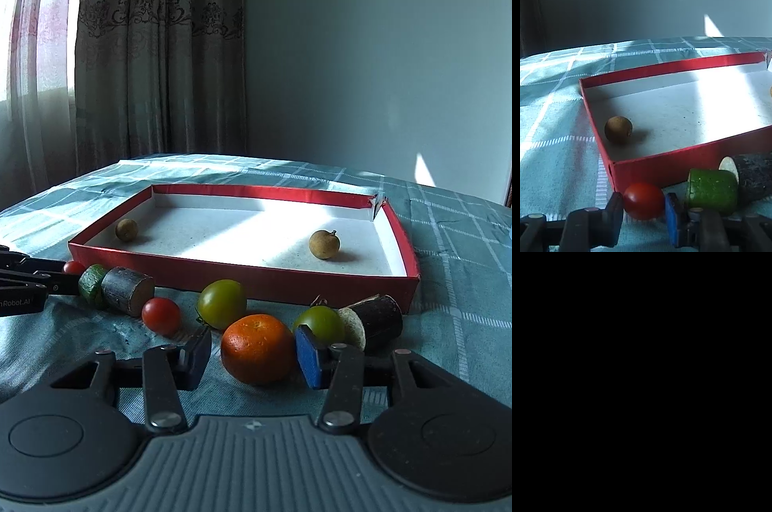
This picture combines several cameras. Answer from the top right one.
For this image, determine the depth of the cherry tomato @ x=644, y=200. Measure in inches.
About 5.8 in.

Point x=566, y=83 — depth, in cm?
About 40.2 cm.

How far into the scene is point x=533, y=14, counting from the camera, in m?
About 1.183 m.

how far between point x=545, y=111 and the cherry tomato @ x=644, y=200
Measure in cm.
About 23.0 cm.

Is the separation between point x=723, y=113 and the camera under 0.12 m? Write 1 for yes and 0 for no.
0

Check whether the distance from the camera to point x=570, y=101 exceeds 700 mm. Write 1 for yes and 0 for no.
0

